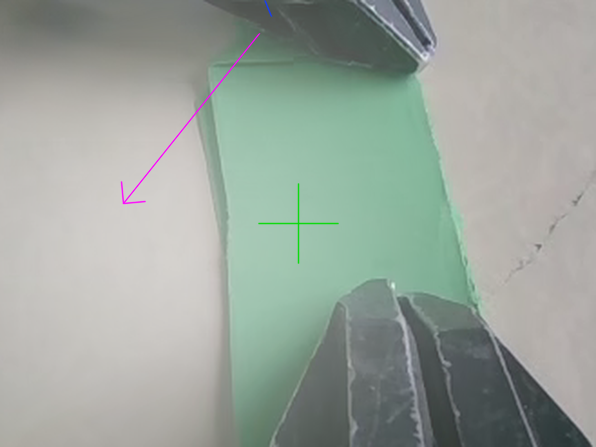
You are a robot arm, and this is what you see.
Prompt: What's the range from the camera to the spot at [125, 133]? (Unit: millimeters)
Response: 124 millimetres

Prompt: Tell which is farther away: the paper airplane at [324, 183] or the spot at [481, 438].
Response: The paper airplane at [324, 183]

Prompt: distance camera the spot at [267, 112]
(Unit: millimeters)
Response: 123 millimetres

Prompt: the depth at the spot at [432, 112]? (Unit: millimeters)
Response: 123 millimetres

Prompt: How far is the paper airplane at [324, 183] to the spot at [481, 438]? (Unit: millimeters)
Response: 60 millimetres

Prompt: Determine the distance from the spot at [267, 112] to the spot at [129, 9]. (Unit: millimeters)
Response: 37 millimetres

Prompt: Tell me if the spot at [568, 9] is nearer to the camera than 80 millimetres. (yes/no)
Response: No

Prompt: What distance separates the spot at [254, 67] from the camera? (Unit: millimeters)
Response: 128 millimetres

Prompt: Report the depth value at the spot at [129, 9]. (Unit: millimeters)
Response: 137 millimetres

